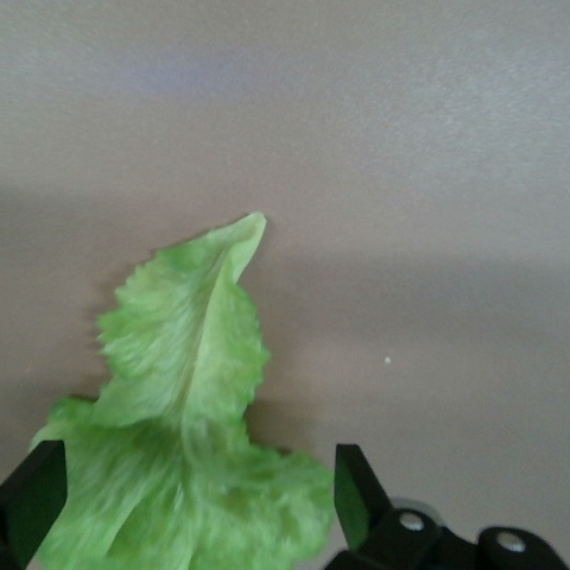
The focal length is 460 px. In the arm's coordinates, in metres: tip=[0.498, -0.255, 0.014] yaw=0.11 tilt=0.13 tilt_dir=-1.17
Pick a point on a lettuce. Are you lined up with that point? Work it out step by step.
Lettuce: at (172, 489)
Where the gripper would land: (204, 452)
Offset right in the picture ≈ -0.012 m
Offset up in the picture ≈ -0.022 m
Picture right, in the arm's axes = (cos(yaw), sin(yaw)) = (cos(0.11), sin(0.11)) = (0.994, 0.110)
Picture up, in the arm's axes = (-sin(yaw), cos(yaw)) = (-0.110, 0.994)
Move = offset right · picture right + offset up · picture up = -0.012 · (0.994, 0.110) + (-0.022) · (-0.110, 0.994) = (-0.010, -0.023) m
New position = tip + move = (0.498, -0.255) + (-0.010, -0.023) = (0.488, -0.278) m
Distance to move = √((-0.010)² + (-0.023)²) = 0.025 m
Lined up (within 0.02 m)? 0.025 ≥ 0.02, so no
